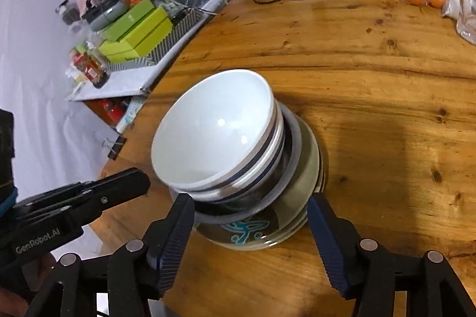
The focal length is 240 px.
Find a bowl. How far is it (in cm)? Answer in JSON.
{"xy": [215, 130], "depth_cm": 21.6}
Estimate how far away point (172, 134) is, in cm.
20.7
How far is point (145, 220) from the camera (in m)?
0.285
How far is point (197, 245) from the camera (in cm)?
23.4
